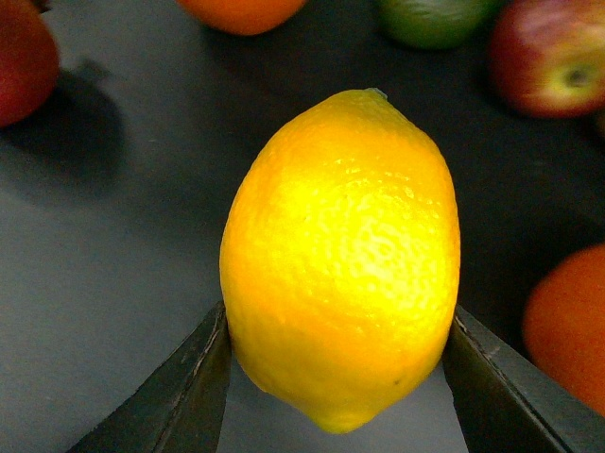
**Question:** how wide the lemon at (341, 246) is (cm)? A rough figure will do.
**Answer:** 6 centimetres

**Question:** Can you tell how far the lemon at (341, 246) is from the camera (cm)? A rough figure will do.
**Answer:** 7 centimetres

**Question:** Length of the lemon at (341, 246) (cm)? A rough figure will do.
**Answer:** 8 centimetres

